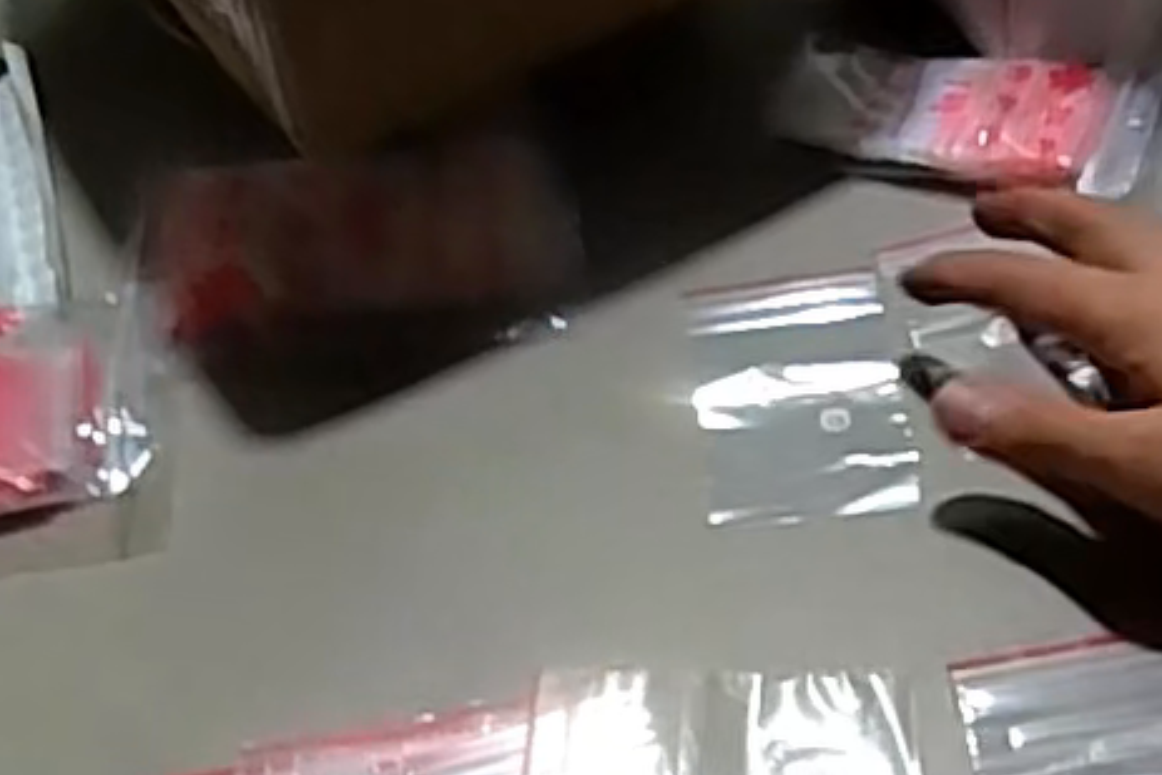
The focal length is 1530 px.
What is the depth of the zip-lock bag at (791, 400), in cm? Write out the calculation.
Opposite edges: (809, 278), (809, 521)
Physical size ≈ 8.1 cm
Size in pixels = 521 - 278 = 243 px
Depth = focal length * physical size / size in pixels = 1530 * 8.1 / 243 = 51.0 cm
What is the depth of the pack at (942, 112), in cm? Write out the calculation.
Opposite edges: (774, 105), (1150, 136)
Physical size ≈ 14.1 cm
Size in pixels = sqrt((1150 - 774)^2 + (136 - 105)^2) = 377 px
Depth = focal length * physical size / size in pixels = 1530 * 14.1 / 377 = 57.2 cm
